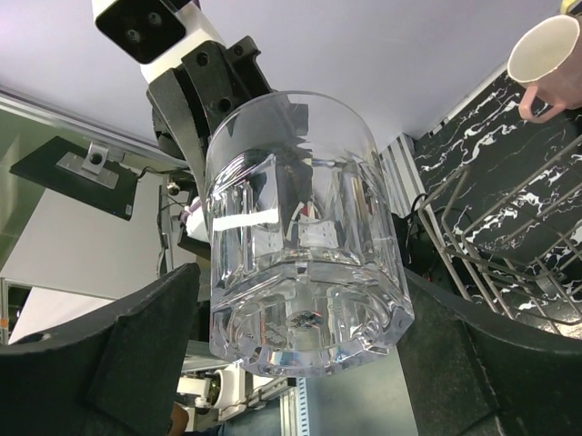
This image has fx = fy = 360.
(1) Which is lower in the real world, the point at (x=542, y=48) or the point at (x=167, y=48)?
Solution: the point at (x=542, y=48)
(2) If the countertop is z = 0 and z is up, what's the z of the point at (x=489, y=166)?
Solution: around 0.000m
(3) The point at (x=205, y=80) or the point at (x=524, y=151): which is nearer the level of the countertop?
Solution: the point at (x=524, y=151)
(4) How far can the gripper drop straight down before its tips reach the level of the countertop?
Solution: around 0.440m
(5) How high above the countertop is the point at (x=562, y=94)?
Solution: around 0.062m
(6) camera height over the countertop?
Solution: around 0.511m
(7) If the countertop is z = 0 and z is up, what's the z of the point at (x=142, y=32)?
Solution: around 0.526m
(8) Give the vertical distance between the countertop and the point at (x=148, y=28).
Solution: around 0.523m
